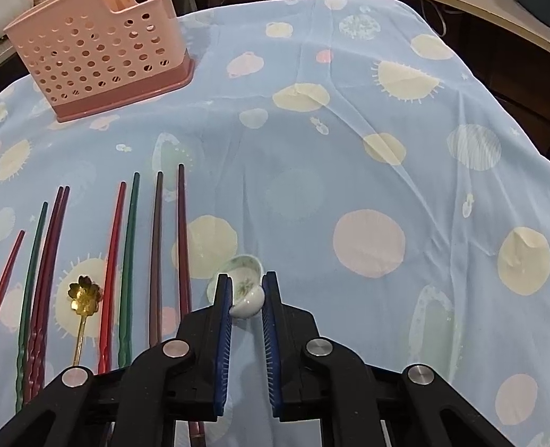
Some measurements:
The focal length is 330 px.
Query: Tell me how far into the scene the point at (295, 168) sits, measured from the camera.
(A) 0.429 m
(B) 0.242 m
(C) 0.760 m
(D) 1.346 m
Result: B
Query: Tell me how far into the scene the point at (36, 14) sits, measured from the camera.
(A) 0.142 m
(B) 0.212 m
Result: B
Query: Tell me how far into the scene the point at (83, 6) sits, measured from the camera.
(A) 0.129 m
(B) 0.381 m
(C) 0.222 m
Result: C
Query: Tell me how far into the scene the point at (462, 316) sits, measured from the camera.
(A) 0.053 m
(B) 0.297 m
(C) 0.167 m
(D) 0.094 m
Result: C
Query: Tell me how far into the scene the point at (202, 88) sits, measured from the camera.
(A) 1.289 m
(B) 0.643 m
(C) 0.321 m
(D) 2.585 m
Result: C
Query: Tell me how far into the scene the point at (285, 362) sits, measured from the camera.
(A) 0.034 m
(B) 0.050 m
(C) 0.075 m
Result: C
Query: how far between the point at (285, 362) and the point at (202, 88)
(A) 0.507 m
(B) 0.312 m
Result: B
